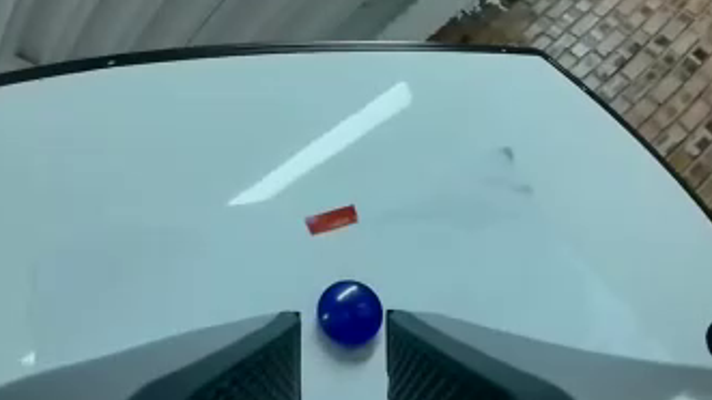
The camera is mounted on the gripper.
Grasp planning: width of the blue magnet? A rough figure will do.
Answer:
3 cm
